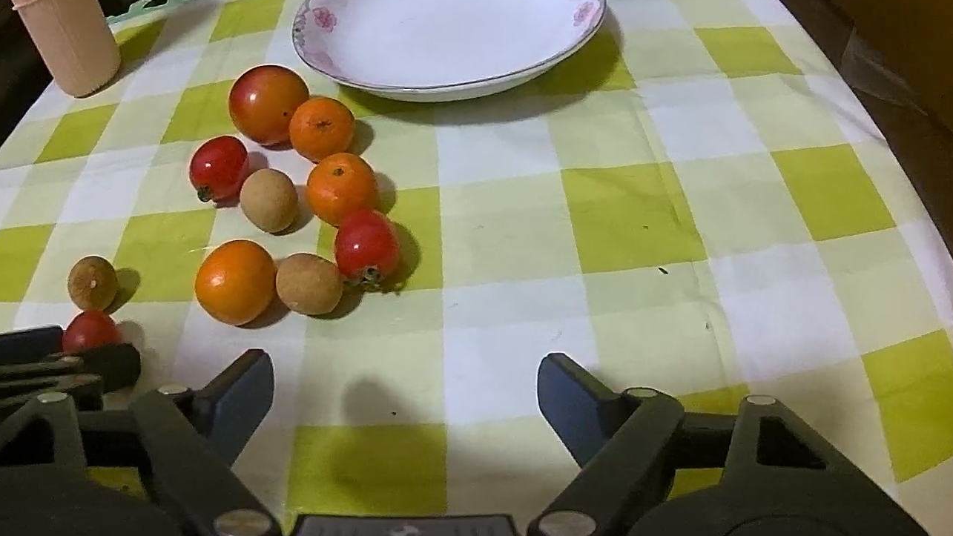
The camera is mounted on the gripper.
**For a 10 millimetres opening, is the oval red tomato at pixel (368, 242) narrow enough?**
nope

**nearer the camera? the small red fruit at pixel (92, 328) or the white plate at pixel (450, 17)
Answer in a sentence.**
In this photo, of the small red fruit at pixel (92, 328) and the white plate at pixel (450, 17), the one closer to the camera is the small red fruit.

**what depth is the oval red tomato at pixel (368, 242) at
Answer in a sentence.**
The oval red tomato at pixel (368, 242) is at a depth of 217 millimetres.

